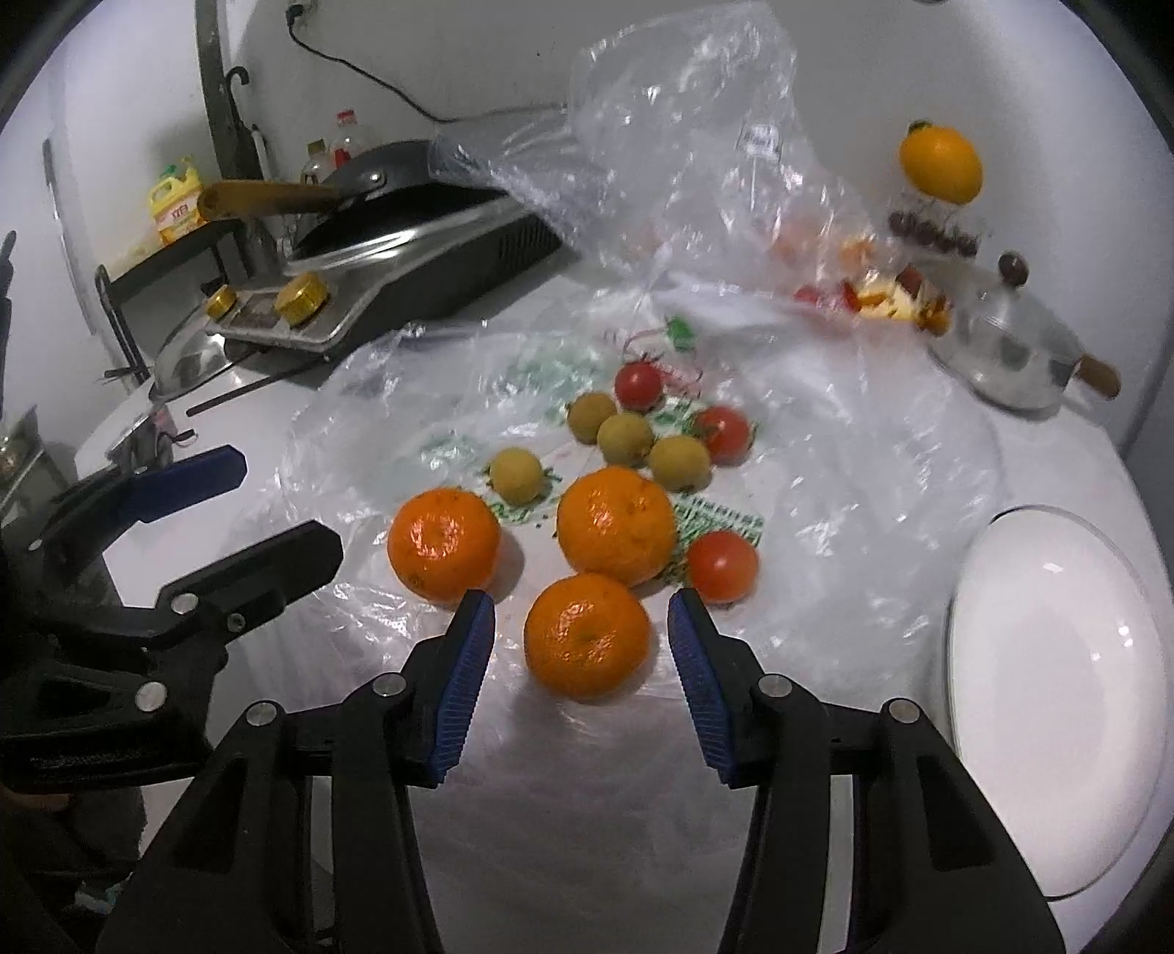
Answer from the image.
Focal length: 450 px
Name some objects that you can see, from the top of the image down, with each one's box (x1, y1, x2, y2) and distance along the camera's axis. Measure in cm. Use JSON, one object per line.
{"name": "clear plastic bag", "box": [431, 3, 901, 297], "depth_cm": 24.8}
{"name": "bottle with red cap", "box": [330, 109, 377, 168], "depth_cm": 52.4}
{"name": "black frying pan", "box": [199, 140, 502, 258], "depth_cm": 37.9}
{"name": "clear plastic bag", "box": [233, 289, 1002, 954], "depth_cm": 16.9}
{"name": "red cherry tomato", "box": [614, 360, 663, 412], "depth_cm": 23.9}
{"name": "small green fruit", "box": [567, 392, 618, 445], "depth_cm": 22.3}
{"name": "red cherry tomato", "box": [690, 406, 753, 465], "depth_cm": 20.4}
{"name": "small green fruit", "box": [597, 412, 655, 467], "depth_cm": 20.8}
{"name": "small green fruit", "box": [648, 435, 711, 492], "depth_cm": 19.5}
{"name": "small green fruit", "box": [489, 447, 547, 506], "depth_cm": 20.0}
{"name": "red cherry tomato", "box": [686, 531, 759, 605], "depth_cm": 15.0}

